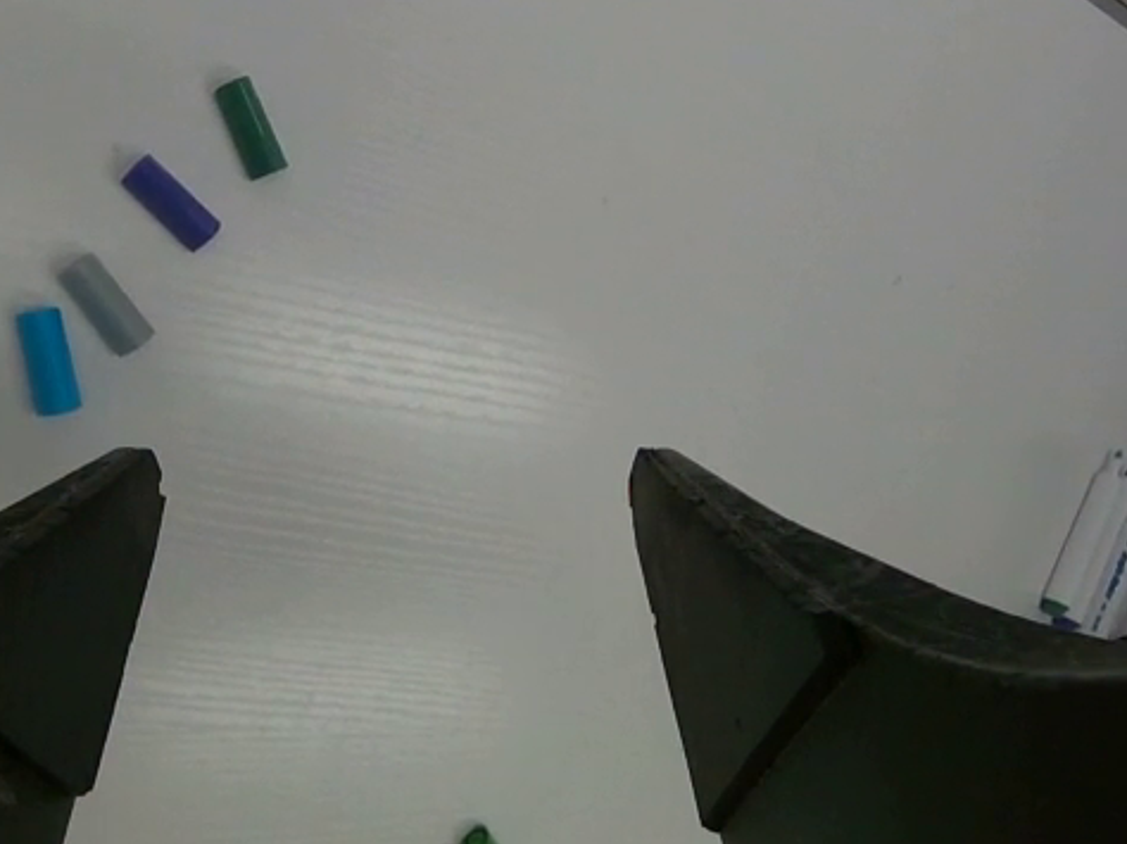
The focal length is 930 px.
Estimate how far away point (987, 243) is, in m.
0.482
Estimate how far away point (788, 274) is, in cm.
41.1
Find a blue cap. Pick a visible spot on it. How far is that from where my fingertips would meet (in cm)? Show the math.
Where the fingertips would meet: at (393, 464), depth: about 14.9 cm
Blue cap: at (150, 184), depth: about 27.2 cm
Ahead = object depth - fingertip depth = 27.2 - 14.9 = 12.3 cm
Right of the fingertips: about -7.6 cm
Down from the fingertips: about -6.8 cm
Straight-line distance = sqrt(ahead^2 + right^2 + down^2) = sqrt(12.3^2 + (-7.6)^2 + (-6.8)^2) = 16.0 cm
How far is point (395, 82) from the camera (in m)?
0.315
